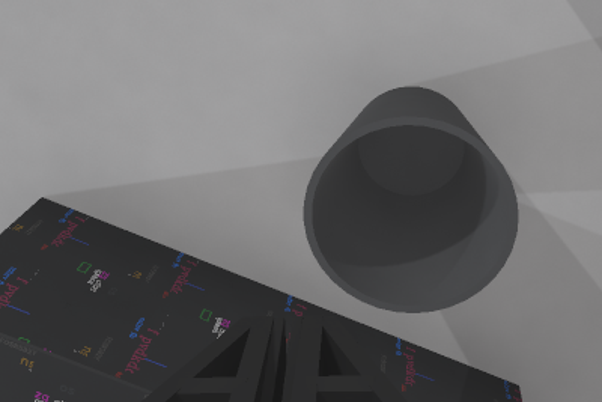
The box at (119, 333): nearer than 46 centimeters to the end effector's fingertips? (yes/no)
Yes.
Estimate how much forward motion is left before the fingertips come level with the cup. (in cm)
~21.1 centimeters.
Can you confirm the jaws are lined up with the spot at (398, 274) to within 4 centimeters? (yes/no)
No.
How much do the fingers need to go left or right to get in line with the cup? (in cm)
3.5 centimeters right.
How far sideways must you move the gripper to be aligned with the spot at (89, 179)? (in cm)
11.2 centimeters left.
